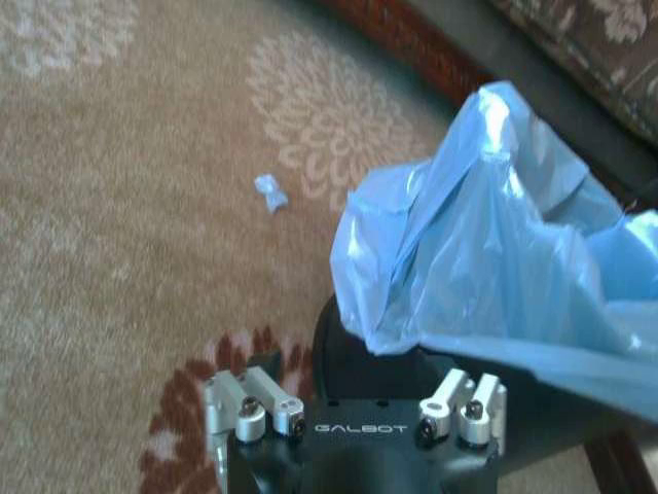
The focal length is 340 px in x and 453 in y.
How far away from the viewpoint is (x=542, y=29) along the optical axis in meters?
0.657

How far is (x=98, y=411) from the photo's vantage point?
0.268m

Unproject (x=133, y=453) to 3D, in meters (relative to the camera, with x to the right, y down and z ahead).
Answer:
(-0.161, 0.122, 0.266)

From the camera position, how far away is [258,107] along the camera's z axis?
549 millimetres

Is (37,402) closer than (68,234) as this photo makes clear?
Yes

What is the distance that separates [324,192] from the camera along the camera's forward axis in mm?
536

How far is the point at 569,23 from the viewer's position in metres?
0.650

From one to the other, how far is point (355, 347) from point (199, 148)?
0.940ft

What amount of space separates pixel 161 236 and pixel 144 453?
6.63 inches

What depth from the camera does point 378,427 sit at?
12.3cm

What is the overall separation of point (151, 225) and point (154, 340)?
0.102m

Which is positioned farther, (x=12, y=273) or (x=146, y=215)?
(x=146, y=215)

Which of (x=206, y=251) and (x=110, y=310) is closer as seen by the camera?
(x=110, y=310)

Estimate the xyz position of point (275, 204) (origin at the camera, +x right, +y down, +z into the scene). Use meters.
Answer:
(-0.082, -0.048, 0.464)

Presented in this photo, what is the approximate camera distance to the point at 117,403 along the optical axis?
0.277 metres

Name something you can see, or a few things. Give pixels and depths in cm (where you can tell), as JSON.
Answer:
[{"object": "bag", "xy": [494, 256]}, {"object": "bin", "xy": [350, 360], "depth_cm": 34.7}]

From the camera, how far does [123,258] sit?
334mm

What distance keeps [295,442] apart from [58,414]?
245 mm
